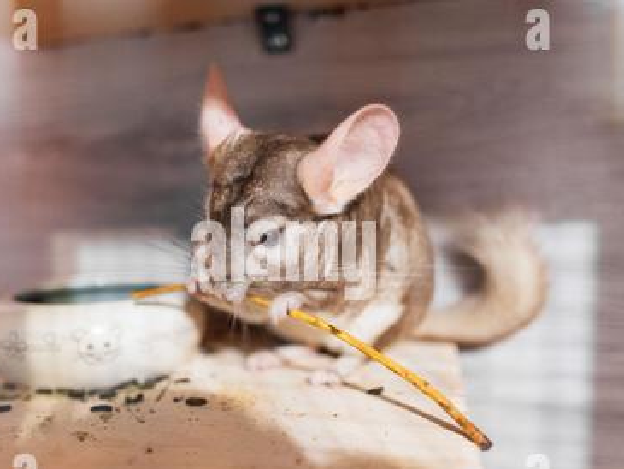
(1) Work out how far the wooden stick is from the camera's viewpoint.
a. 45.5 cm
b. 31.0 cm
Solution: a. 45.5 cm
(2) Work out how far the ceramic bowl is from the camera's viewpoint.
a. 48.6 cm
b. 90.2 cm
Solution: a. 48.6 cm
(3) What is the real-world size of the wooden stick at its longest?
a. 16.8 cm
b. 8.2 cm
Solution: a. 16.8 cm
